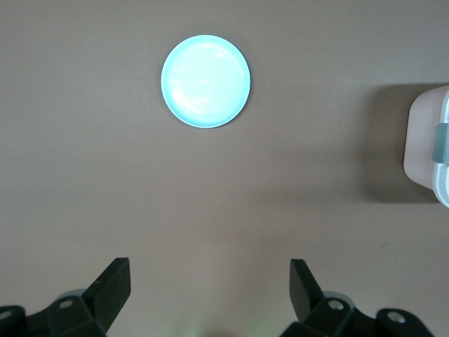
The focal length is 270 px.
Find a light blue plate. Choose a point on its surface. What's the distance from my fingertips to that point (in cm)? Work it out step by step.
Where the fingertips would meet: at (209, 274), depth: about 16.4 cm
Light blue plate: at (205, 78), depth: about 57.3 cm
Forward = object depth - fingertip depth = 57.3 - 16.4 = 40.9 cm
Right of the fingertips: about -3.5 cm
Down from the fingertips: about -25.7 cm
Straight-line distance = sqrt(forward^2 + right^2 + down^2) = sqrt(40.9^2 + (-3.5)^2 + (-25.7)^2) = 48.4 cm
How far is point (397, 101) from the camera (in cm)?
57.0
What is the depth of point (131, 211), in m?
0.641
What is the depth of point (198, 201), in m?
0.630
